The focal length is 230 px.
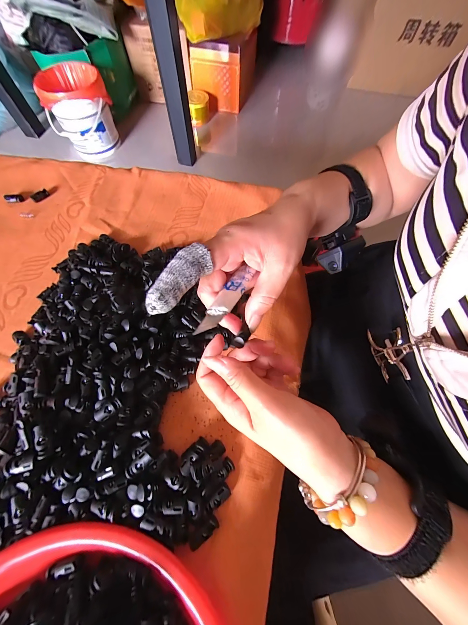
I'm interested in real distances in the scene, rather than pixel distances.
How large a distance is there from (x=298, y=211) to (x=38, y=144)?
5.671 feet

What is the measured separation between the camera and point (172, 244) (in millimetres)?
342

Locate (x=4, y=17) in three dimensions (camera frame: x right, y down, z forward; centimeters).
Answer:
(-111.1, -142.2, 116.7)

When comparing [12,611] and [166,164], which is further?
[166,164]

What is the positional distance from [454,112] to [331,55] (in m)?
2.281

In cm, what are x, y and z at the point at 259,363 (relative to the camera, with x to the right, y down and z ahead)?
(2.3, 4.9, 21.6)

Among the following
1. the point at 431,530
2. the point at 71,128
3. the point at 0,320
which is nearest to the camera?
the point at 431,530

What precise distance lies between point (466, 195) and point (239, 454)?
26.4 cm

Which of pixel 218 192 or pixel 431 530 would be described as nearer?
pixel 431 530

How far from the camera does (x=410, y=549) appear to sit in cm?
14.9

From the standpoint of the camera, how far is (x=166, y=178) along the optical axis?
15.70 inches

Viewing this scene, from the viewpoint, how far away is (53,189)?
0.387 m

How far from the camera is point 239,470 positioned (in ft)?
0.718

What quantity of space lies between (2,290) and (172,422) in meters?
0.292

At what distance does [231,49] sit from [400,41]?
90.8 cm

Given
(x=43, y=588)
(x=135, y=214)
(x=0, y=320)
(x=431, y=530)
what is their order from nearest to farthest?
(x=431, y=530) → (x=43, y=588) → (x=0, y=320) → (x=135, y=214)

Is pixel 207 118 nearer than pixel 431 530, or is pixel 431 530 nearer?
pixel 431 530

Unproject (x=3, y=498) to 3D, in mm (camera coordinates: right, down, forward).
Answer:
(-198, 160, 192)

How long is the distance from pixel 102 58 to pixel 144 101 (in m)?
0.268

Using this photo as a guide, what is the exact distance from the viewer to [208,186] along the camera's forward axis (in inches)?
15.54

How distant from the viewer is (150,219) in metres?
0.364

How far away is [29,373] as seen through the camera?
0.737 ft

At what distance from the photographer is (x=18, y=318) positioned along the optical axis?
28.7cm
